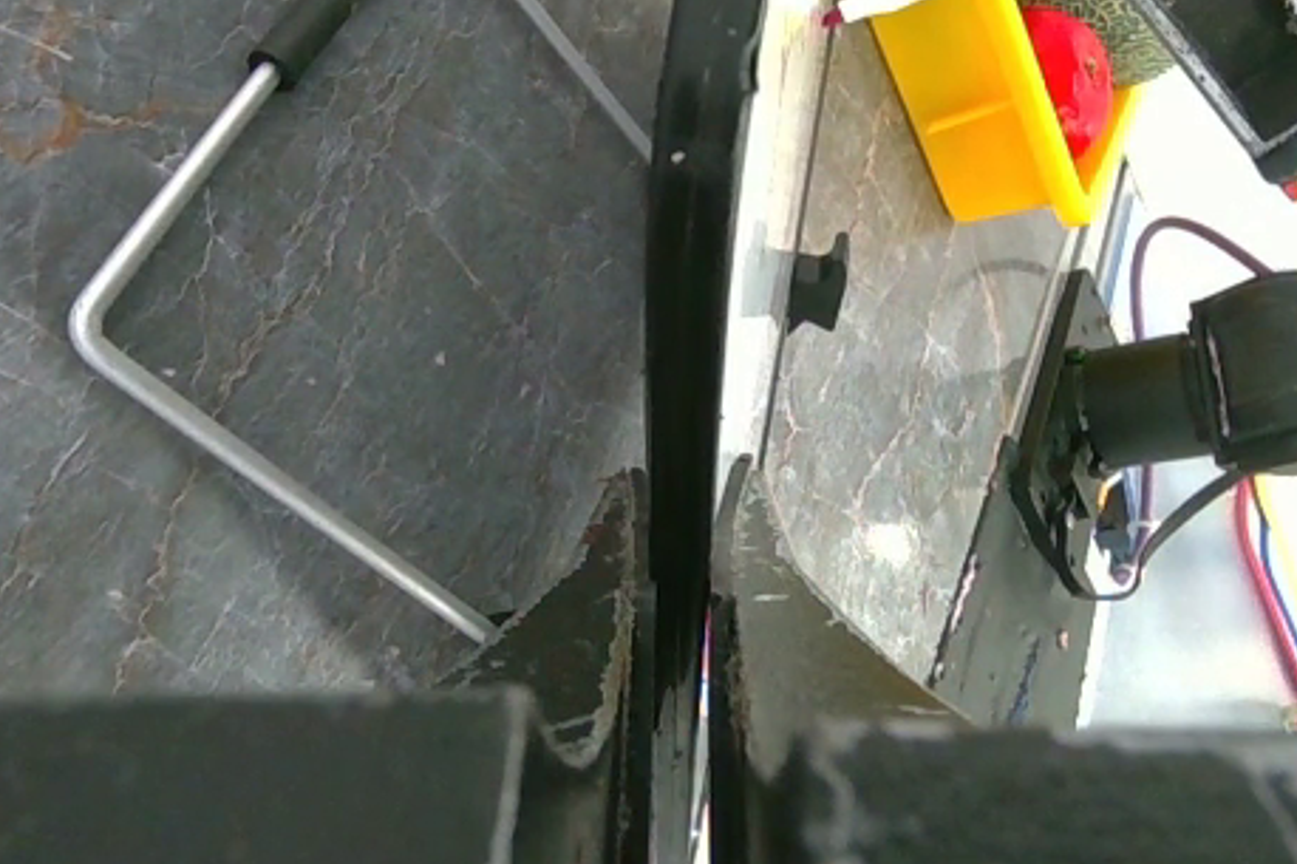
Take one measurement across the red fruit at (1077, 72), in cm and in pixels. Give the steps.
True size ≈ 5.7 cm
Edge pixels: (1056, 10), (1099, 133)
Size in pixels = √((1099 - 1056)² + (133 - 10)²) = 130 px
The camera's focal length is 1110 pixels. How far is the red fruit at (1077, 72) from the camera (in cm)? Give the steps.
Depth = focal length · true size / size in pixels = 1110 · 5.7 / 130 = 48.7 cm
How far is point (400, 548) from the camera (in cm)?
22.9
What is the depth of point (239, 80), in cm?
21.9
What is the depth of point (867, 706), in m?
0.078
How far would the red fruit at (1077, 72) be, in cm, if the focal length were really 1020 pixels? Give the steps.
Depth = focal length · true size / size in pixels = 1020 · 5.7 / 130 = 44.7 cm
